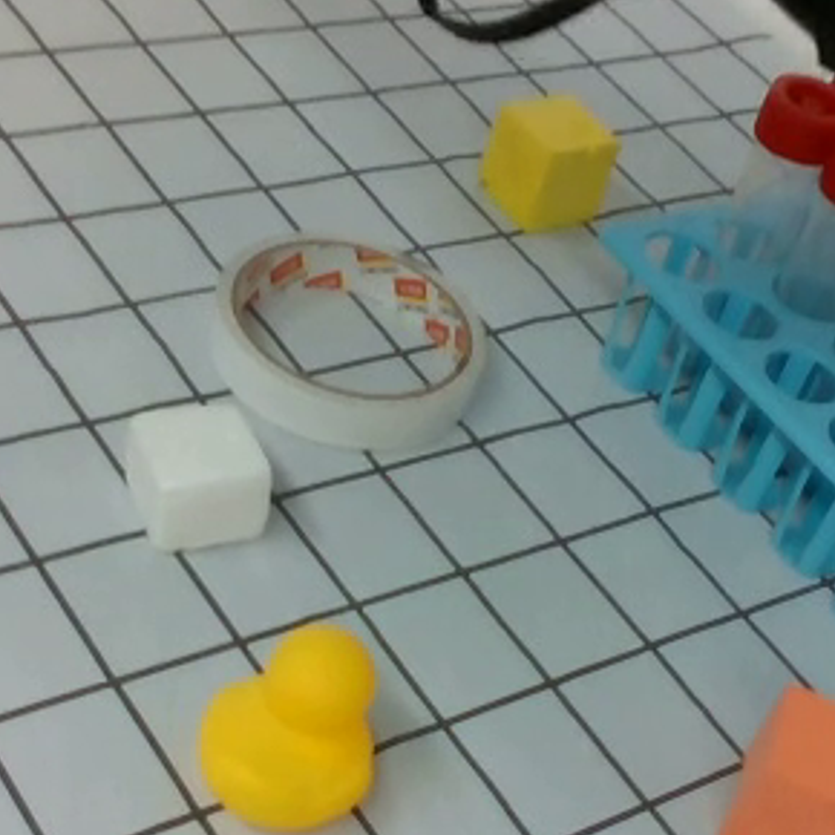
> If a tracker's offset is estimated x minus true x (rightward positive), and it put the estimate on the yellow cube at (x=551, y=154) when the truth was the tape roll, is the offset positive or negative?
positive
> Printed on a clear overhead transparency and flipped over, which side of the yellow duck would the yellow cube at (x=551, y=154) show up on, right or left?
left
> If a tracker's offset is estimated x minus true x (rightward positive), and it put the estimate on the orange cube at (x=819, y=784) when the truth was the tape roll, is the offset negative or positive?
positive
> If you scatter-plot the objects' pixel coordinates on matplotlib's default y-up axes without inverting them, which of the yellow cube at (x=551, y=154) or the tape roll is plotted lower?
the yellow cube
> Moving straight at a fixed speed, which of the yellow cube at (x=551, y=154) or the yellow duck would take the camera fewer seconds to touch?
the yellow duck
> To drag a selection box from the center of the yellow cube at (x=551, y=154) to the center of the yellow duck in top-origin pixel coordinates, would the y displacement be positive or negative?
positive
